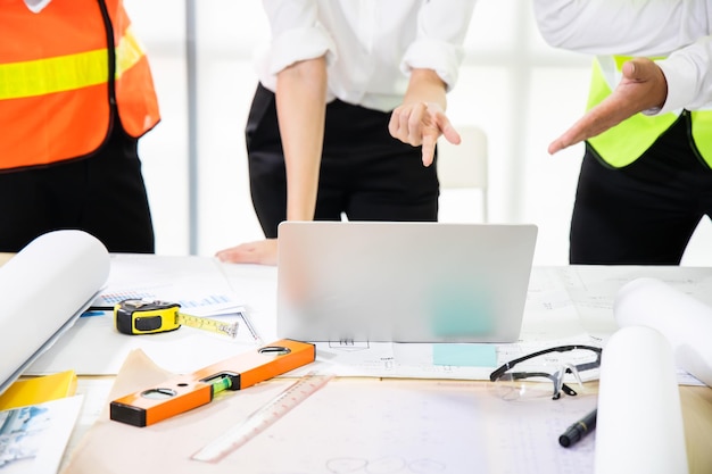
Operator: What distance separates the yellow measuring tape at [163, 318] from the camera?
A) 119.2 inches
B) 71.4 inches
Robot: B
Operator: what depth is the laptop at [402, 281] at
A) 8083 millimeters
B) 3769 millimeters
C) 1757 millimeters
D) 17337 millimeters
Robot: C
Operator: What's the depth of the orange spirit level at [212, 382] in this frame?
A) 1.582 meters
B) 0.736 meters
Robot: A
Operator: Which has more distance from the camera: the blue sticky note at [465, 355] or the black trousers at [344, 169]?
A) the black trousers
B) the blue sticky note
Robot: A
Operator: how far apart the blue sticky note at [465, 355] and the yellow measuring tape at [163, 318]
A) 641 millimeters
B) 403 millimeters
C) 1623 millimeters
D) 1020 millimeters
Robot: B
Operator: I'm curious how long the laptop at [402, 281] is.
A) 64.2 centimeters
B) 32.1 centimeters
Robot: B
